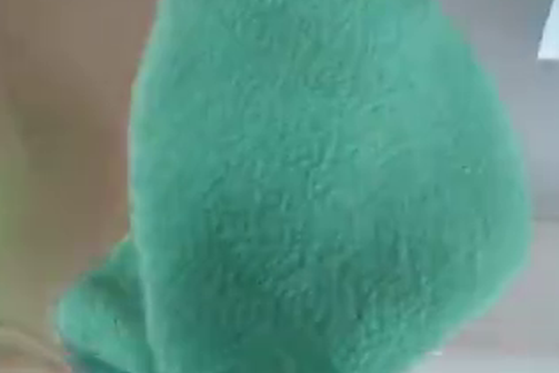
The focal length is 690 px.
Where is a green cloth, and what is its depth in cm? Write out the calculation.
Location: (328, 195)
Edge pixels: (131, 220), (458, 324)
Apparent span = sqrt((458 - 131)**2 + (324 - 220)**2) = 343 px
Actual span ~ 6.8 cm
Distance = focal length * actual span / apparent span = 690 * 6.8 / 343 = 13.7 cm
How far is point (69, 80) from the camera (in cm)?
34.5
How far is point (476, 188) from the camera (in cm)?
13.7
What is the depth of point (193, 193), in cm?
13.5
